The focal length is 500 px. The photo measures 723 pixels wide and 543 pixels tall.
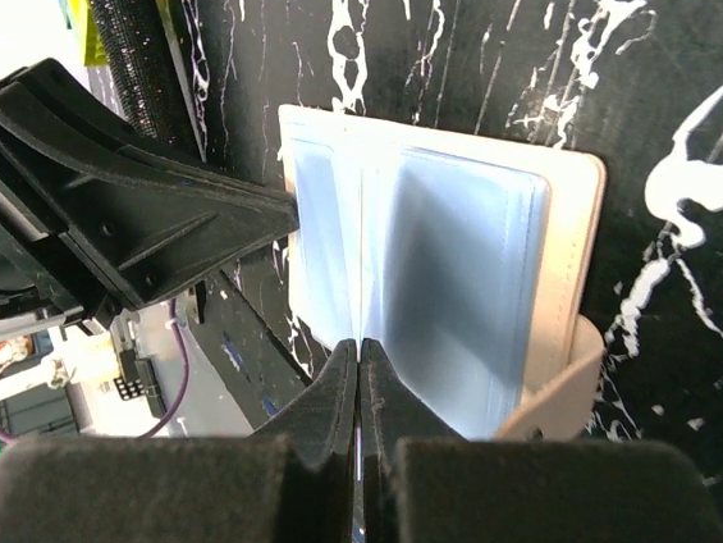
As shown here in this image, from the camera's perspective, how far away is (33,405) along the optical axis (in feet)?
8.546

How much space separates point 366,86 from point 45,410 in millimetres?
3031

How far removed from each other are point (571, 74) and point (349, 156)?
9.2 centimetres

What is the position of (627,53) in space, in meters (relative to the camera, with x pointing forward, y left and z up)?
(0.105, -0.056, 0.046)

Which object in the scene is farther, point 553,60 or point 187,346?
point 187,346

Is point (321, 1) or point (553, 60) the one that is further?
point (321, 1)

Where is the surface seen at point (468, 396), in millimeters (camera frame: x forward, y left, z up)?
(165, -36, -41)

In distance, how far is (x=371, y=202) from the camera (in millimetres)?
184

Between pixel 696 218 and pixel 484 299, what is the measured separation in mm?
60

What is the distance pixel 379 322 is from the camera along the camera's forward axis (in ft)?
0.649

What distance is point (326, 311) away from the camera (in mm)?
231

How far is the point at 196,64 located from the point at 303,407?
0.282 meters

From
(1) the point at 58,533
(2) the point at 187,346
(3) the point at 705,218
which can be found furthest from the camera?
(2) the point at 187,346

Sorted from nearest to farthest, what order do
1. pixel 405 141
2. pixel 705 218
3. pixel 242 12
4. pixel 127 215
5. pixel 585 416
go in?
1. pixel 705 218
2. pixel 585 416
3. pixel 405 141
4. pixel 127 215
5. pixel 242 12

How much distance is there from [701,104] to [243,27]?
212 millimetres

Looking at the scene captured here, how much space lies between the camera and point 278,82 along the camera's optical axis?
0.231 metres

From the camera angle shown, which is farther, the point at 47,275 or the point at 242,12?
the point at 242,12

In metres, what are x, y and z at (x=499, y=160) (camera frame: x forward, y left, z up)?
(0.135, -0.037, 0.030)

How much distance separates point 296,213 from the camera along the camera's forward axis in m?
0.230

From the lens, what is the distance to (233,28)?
0.255 m

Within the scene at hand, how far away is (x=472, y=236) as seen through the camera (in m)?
0.146

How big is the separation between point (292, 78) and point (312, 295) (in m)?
0.098

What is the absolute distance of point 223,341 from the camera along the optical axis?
1.405 ft
